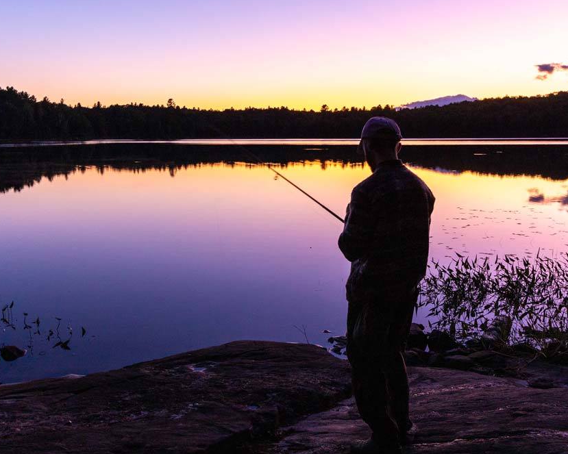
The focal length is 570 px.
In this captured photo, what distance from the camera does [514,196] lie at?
3087 centimetres

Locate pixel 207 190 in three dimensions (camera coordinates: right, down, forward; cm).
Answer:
(-494, -232, 3696)

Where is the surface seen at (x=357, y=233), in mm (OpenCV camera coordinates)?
(528, 50, 4110)

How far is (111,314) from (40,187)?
88.7 ft

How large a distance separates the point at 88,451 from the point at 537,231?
19.2 metres

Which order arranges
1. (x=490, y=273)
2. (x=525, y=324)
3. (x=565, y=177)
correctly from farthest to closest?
(x=565, y=177) > (x=490, y=273) > (x=525, y=324)

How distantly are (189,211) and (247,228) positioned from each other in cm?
539

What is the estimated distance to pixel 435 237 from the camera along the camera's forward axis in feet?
63.2

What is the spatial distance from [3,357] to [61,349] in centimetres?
94

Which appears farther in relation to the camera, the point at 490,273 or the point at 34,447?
the point at 490,273

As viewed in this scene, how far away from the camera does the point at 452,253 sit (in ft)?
55.2

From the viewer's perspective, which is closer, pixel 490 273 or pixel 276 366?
pixel 276 366

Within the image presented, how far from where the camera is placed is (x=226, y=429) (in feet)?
17.9

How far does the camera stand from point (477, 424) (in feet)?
16.2

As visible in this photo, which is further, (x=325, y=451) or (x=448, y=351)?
(x=448, y=351)

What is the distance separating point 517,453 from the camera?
407cm

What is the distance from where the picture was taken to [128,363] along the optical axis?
30.9 ft

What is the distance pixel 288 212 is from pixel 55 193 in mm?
14736

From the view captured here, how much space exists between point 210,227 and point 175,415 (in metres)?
18.1

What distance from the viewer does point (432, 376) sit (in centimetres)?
748

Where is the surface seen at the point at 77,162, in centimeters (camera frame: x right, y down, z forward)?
(-2071, -645, 5761)

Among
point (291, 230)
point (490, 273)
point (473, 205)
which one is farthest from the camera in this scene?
point (473, 205)

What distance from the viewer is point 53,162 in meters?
57.8
